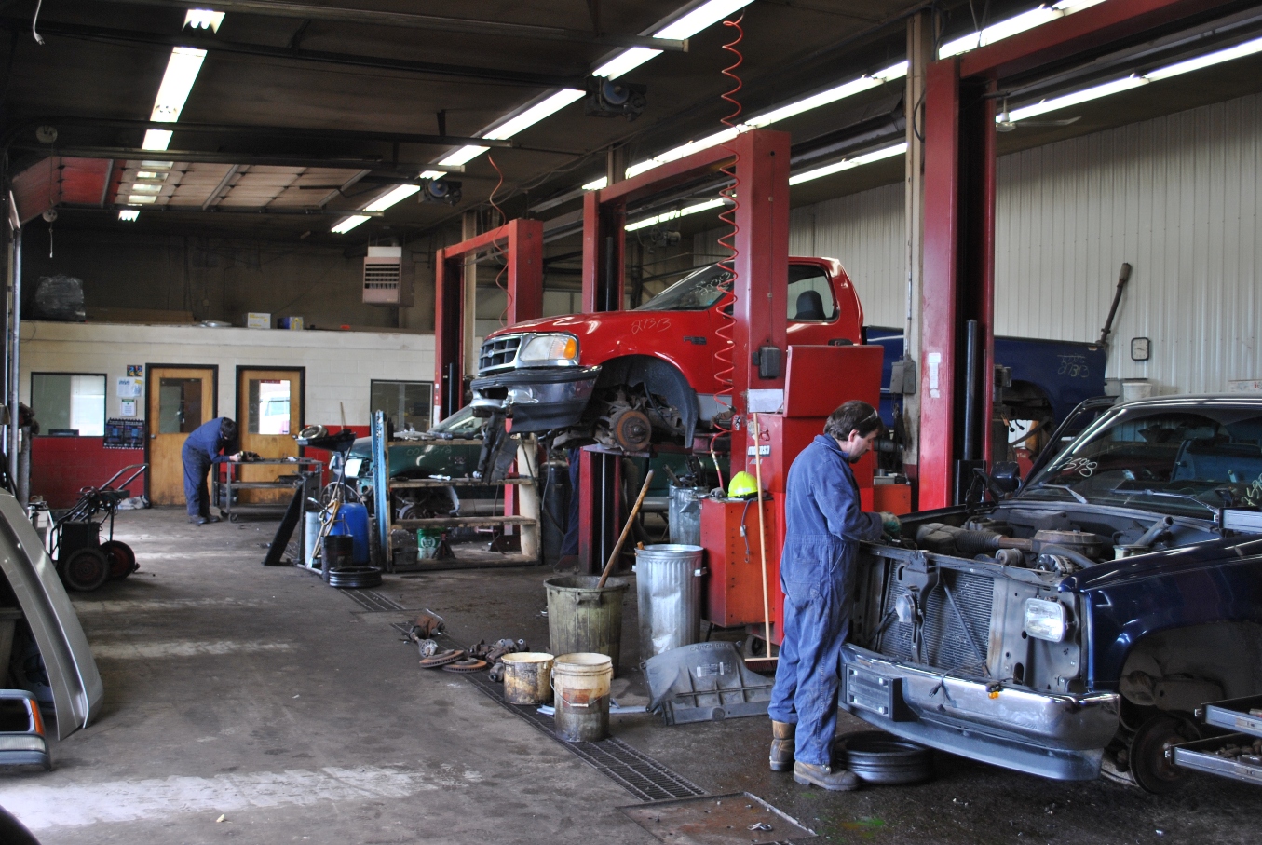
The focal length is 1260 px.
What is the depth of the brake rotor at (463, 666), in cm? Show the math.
Edge pixels: (443, 668), (487, 662)
True size ≈ 27.6 cm
Size in the image = √((487 − 443)² + (668 − 662)²) = 44 px
Depth = focal length × true size / size in the image = 1260 × 27.6 / 44 = 790.4 cm
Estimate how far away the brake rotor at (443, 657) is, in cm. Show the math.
Edge pixels: (420, 665), (466, 651)
True size ≈ 29.8 cm
Size in the image = √((466 − 420)² + (665 − 651)²) = 48 px
Depth = focal length × true size / size in the image = 1260 × 29.8 / 48 = 782.2 cm
